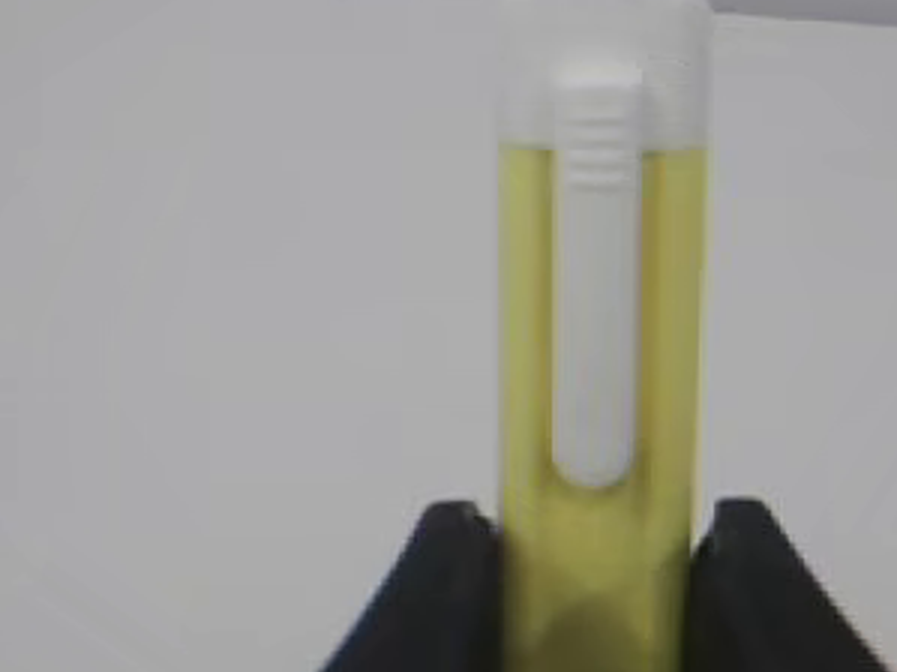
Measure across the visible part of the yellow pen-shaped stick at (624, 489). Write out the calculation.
True span ≈ 1.4 cm
Opposite edges: (502, 486), (691, 492)
Span in the image = √((691 - 502)² + (492 - 486)²) = 189 px
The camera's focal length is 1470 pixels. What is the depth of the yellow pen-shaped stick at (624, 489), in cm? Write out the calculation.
Depth = focal length · true span / span in the image = 1470 · 1.4 / 189 = 10.9 cm
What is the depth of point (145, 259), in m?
0.633
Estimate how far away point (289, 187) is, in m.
0.687
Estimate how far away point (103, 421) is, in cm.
53.0
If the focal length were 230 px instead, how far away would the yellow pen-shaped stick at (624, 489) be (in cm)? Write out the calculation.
Depth = focal length · true span / span in the image = 230 · 1.4 / 189 = 1.7 cm
